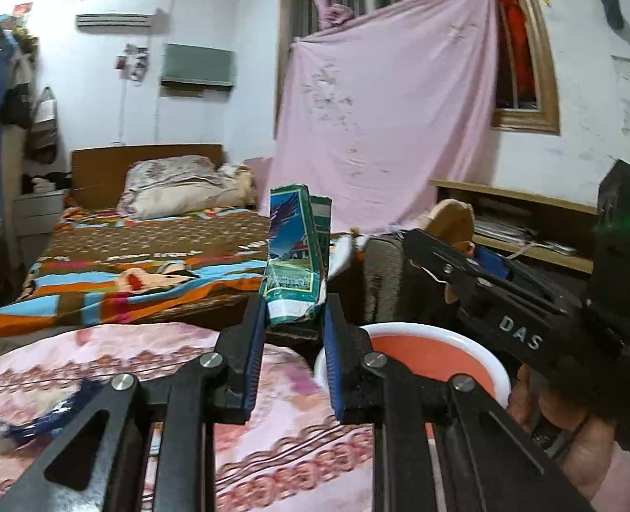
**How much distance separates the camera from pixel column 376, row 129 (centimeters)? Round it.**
Pixel column 376, row 129 sits about 129 cm away.

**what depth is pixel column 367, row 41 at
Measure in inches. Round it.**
Roughly 47 in from the viewpoint.

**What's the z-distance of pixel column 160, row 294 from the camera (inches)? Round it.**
I'd estimate 25 in.

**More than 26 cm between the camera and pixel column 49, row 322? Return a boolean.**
true

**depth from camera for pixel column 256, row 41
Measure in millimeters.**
Pixel column 256, row 41 sits about 1969 mm away.

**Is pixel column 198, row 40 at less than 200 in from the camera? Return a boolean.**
true

